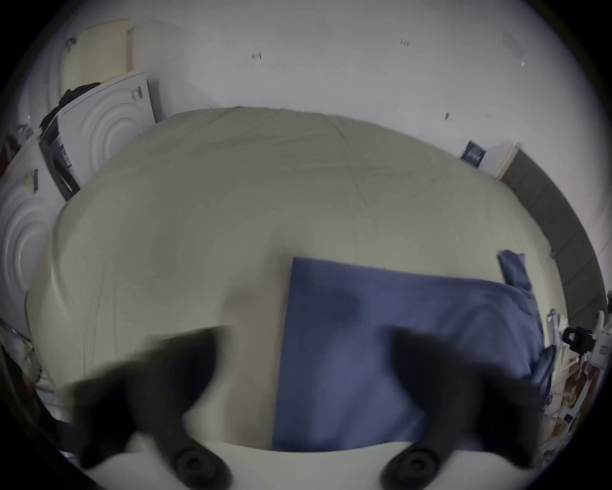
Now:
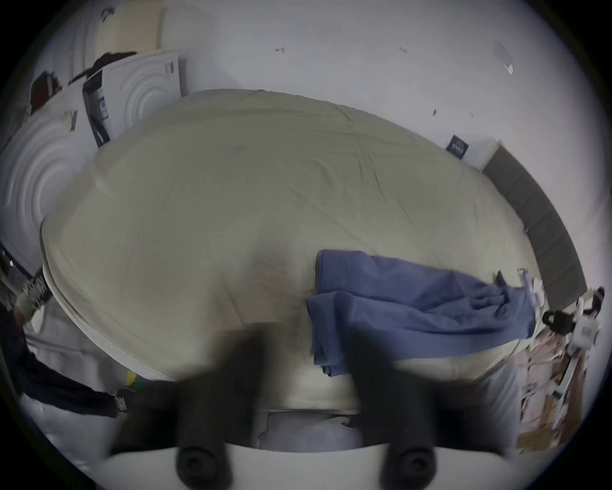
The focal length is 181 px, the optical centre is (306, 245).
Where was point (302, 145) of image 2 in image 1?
[242, 232]
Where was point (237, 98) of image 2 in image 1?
[187, 135]
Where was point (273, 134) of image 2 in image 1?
[200, 212]
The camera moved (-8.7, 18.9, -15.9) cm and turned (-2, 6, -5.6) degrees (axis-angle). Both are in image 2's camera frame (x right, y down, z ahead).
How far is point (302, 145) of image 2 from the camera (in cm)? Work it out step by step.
Match in image 1: (242, 232)
Lens distortion: too large to triangulate
Depth by eye ~ 35.7 cm
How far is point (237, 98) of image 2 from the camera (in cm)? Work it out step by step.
Match in image 1: (187, 135)
Lens distortion: too large to triangulate
Depth by eye ~ 49.1 cm
